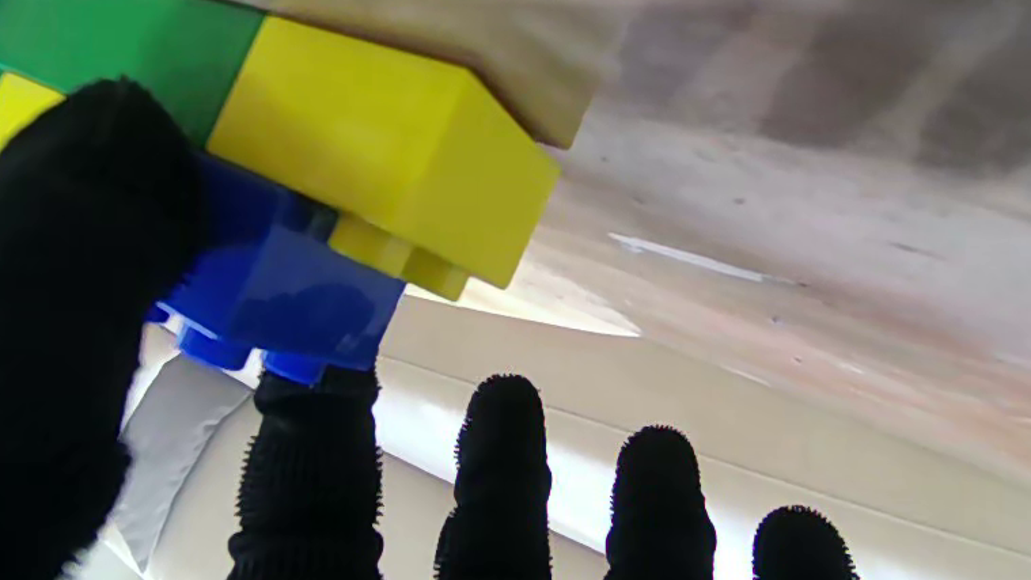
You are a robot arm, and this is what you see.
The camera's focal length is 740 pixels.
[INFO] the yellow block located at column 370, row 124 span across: 1 in
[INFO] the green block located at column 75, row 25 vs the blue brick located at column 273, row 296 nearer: the blue brick
